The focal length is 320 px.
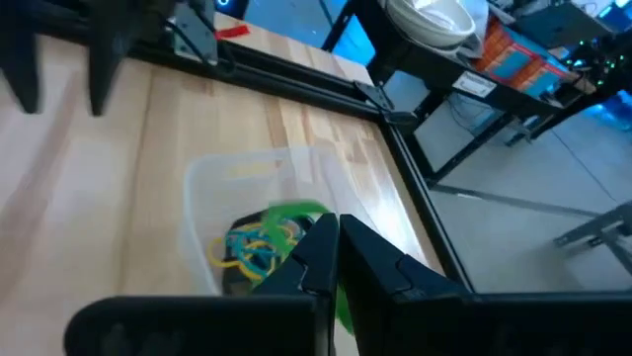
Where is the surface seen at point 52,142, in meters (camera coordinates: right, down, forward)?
(-0.220, -0.028, 0.267)

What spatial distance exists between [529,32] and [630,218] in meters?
1.870

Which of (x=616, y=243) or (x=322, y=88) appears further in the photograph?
(x=616, y=243)

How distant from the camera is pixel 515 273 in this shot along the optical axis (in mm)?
1987

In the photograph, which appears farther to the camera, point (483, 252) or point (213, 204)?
point (483, 252)

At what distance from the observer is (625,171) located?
3.938 m

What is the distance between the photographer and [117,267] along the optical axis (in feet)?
0.764

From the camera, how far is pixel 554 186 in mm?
3182

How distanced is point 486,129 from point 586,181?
3.107m

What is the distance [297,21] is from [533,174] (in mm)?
2647

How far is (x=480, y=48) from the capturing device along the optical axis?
3.946 feet

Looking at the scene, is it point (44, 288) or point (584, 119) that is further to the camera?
point (584, 119)

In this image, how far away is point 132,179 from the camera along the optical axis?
0.281 metres

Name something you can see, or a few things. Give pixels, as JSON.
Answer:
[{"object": "thin green rubber band", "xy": [295, 212]}]

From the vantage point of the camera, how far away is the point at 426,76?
3.621 ft

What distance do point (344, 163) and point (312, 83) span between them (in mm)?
152

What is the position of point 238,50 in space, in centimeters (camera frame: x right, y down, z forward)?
(-10.7, -17.5, 44.8)

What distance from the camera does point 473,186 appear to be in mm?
2435
